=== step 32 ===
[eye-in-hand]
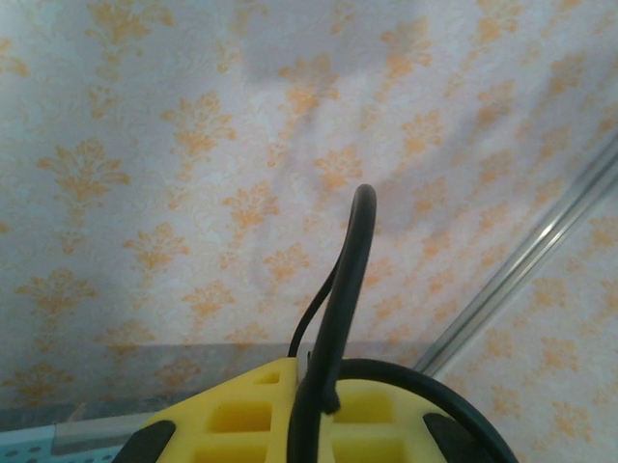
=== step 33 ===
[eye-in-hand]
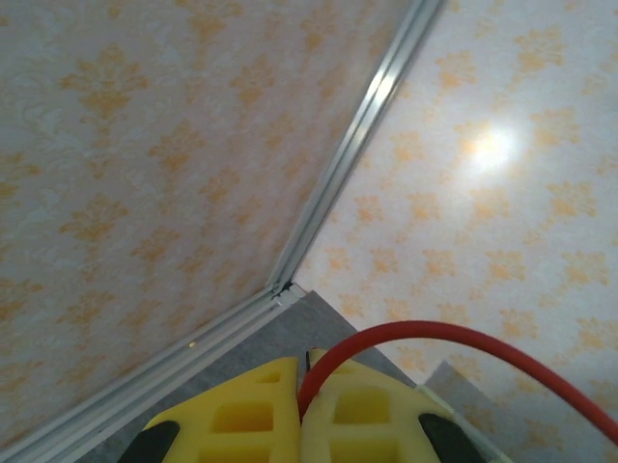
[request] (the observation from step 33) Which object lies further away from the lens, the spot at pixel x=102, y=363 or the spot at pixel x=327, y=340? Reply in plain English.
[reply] I'd go with the spot at pixel x=327, y=340.
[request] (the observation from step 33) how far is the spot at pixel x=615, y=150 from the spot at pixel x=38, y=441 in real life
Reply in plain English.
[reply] Close to 764 mm.
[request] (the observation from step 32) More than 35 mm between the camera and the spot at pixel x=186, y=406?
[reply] Yep.
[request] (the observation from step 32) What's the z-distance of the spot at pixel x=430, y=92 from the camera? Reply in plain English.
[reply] The spot at pixel x=430, y=92 sits about 363 mm away.
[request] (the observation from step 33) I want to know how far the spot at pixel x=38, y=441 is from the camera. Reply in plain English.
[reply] Maybe 454 mm.
